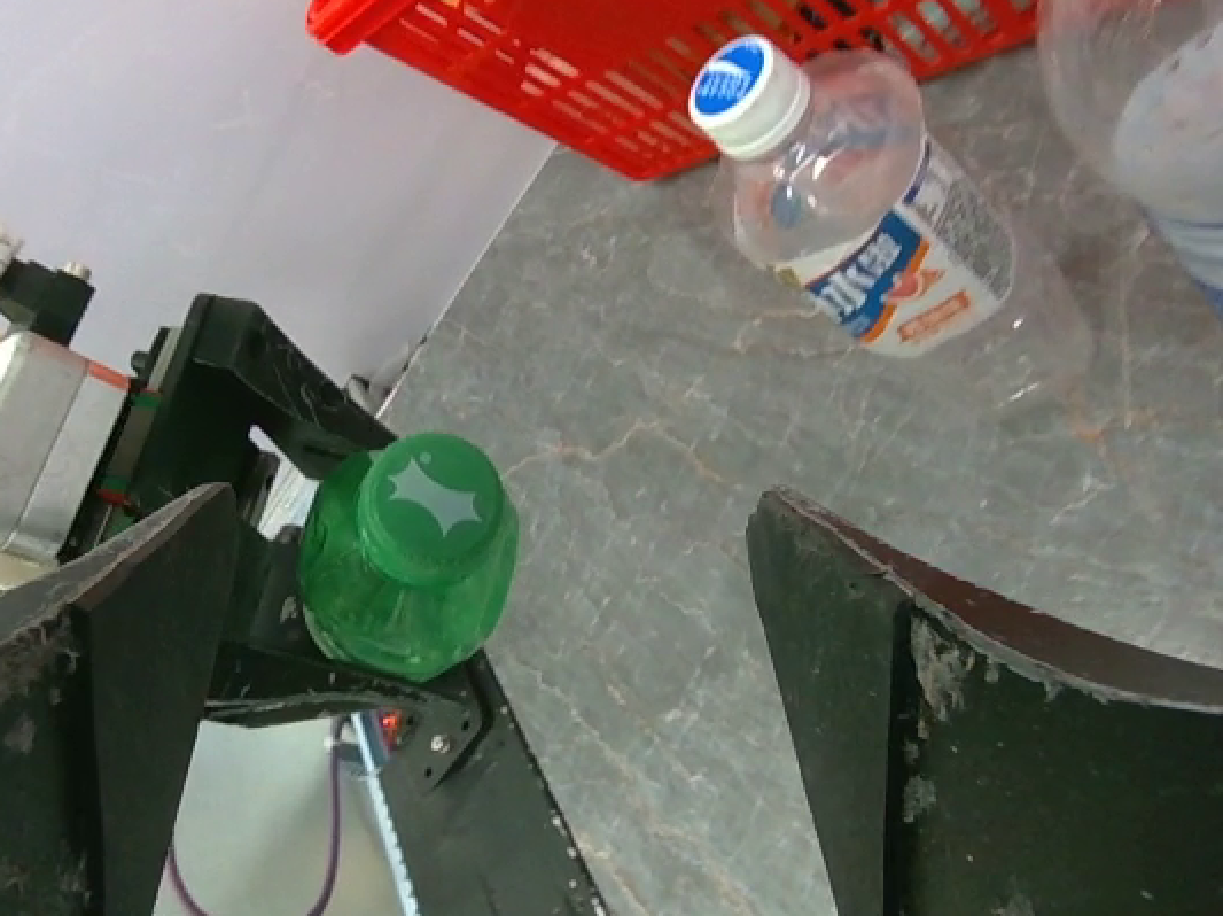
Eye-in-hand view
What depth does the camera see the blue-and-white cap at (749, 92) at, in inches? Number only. 9.9
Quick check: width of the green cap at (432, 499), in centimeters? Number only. 3.0
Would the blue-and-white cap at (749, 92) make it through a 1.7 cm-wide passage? no
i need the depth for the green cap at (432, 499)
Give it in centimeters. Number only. 18.4
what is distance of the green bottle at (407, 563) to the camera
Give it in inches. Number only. 7.3
